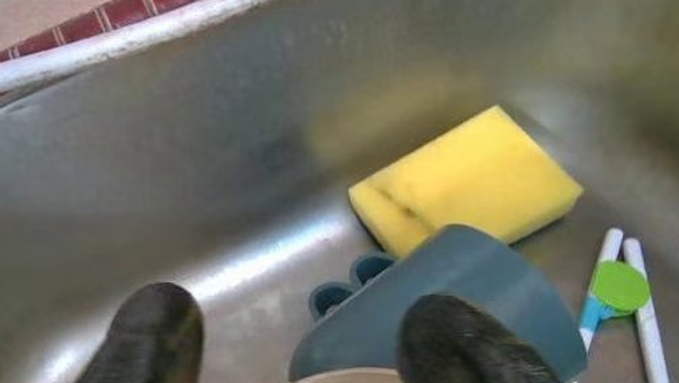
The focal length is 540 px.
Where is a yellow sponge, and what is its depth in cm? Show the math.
Position in the image: (483, 176)
Edges: (382, 244), (543, 152)
Apparent span = sqrt((543 - 382)**2 + (244 - 152)**2) = 185 px
Actual span ~ 9.1 cm
Distance = focal length * actual span / apparent span = 540 * 9.1 / 185 = 26.6 cm
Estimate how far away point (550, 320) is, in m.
0.182
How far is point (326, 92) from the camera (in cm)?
24.6
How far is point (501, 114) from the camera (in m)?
0.277
